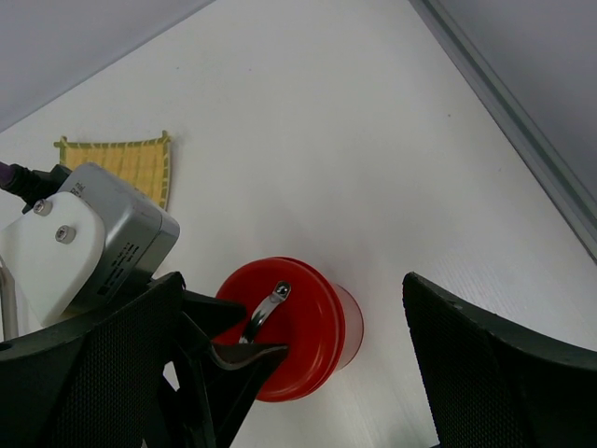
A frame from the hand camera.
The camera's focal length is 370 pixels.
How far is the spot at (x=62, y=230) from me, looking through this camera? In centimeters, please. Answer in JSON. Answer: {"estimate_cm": 11.3}
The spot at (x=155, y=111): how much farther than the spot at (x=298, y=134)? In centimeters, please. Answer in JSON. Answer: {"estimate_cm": 8.4}
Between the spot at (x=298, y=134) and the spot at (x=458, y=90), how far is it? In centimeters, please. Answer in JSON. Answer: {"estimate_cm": 20.7}
